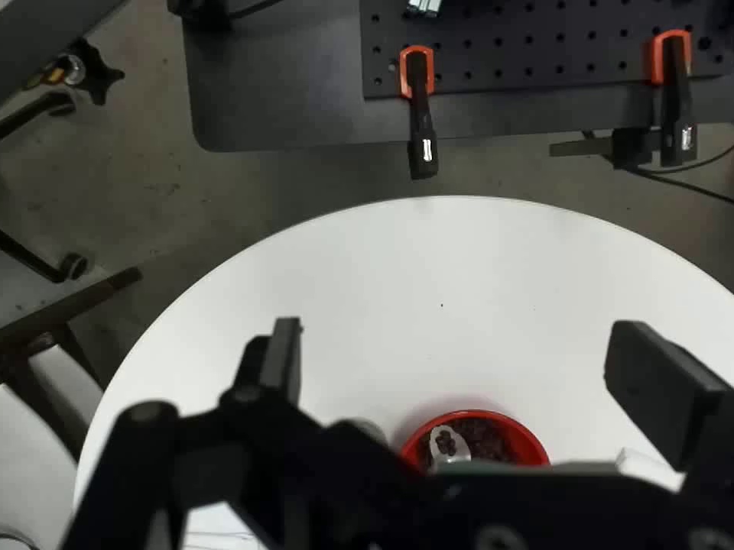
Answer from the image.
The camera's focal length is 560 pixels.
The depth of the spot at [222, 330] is 0.63 m.
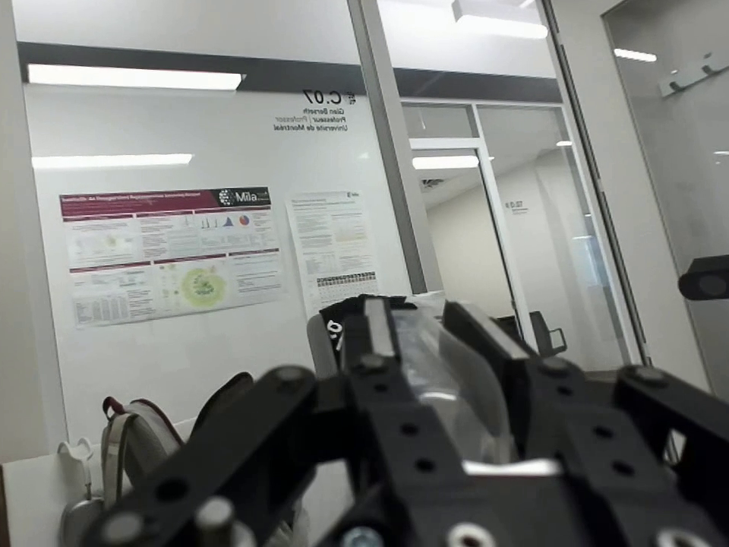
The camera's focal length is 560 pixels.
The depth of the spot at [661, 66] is 3.07 m.
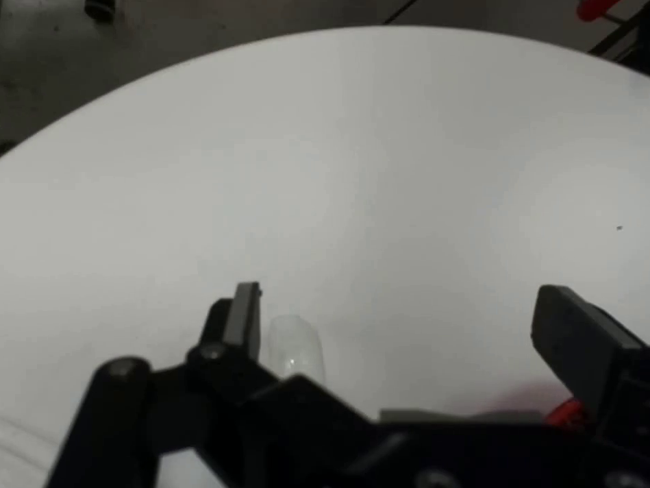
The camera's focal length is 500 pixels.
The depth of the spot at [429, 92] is 0.37 m.
